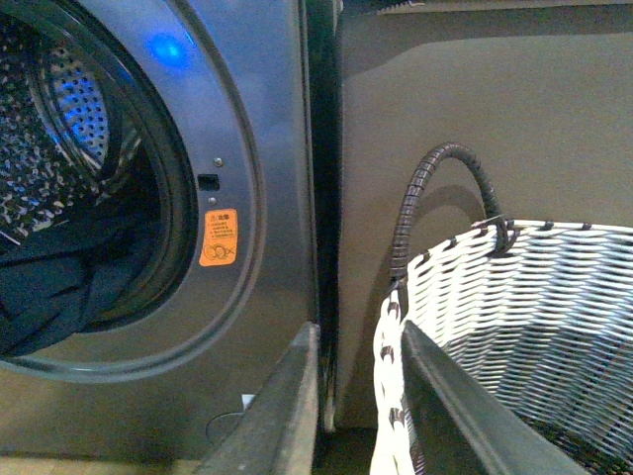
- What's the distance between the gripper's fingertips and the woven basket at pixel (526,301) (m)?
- approximately 0.349 meters
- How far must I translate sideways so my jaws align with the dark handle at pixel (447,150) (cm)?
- 8.1 centimeters right
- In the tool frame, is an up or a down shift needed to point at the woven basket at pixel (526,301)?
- down
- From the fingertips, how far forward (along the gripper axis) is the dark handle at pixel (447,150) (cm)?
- approximately 19.0 centimeters
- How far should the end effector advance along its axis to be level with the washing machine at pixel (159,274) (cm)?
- approximately 25.4 centimeters
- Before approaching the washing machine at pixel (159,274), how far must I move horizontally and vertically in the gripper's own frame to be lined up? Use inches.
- 6.7 inches left, 6.3 inches down
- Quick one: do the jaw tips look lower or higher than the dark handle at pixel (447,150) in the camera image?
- lower
